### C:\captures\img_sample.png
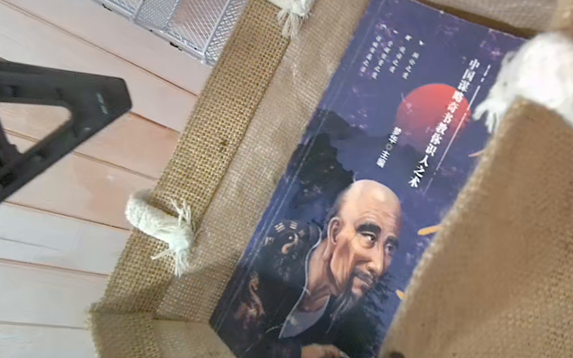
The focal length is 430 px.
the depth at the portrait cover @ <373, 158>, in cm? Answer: 20.0
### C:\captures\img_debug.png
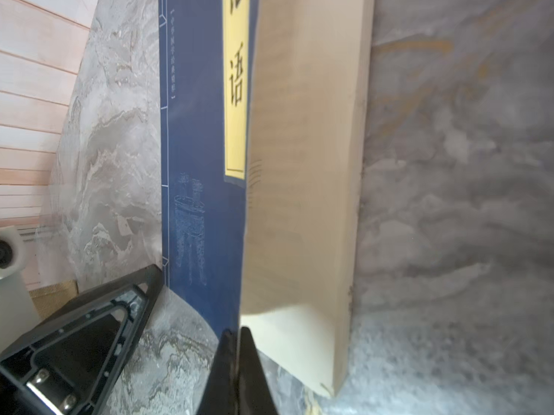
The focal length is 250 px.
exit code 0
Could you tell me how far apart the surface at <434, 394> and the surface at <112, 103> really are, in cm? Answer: 30.4
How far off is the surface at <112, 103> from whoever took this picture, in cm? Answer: 23.2
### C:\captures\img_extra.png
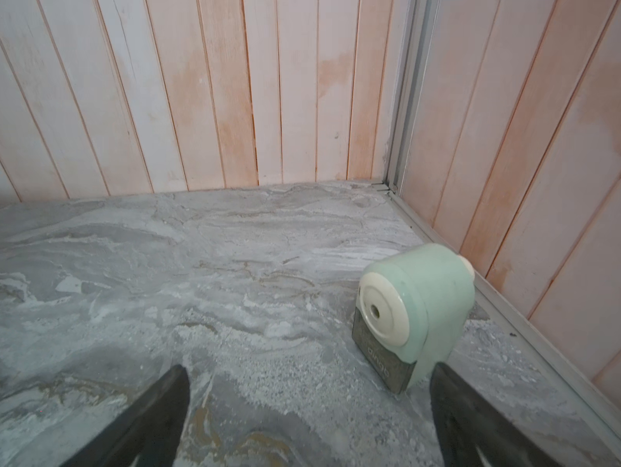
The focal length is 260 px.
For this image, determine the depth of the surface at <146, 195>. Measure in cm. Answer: 46.6
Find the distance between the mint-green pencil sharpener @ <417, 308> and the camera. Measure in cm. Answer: 15.3
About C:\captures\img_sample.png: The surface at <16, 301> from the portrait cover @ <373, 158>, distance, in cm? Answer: 54.5
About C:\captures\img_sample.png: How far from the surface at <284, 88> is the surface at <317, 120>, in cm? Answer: 2.4
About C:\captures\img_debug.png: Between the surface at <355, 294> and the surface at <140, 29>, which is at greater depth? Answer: surface at <140, 29>
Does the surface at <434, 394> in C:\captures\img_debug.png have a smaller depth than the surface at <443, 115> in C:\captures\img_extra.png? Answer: Yes.
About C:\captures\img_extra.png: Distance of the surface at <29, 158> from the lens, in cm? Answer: 45.4
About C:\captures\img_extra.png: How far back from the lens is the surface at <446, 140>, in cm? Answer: 39.7
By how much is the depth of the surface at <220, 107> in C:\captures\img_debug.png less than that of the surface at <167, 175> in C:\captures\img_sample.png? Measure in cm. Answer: 12.0
